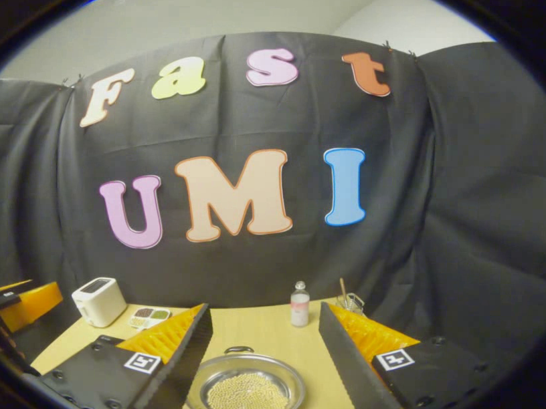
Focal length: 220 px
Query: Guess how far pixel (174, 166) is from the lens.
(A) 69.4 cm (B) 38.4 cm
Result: (A)
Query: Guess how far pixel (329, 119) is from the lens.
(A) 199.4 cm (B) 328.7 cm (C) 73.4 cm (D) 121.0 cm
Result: (C)
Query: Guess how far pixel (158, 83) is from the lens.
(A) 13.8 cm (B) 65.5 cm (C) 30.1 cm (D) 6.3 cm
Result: (B)
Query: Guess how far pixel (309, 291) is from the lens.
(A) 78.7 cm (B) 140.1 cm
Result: (A)
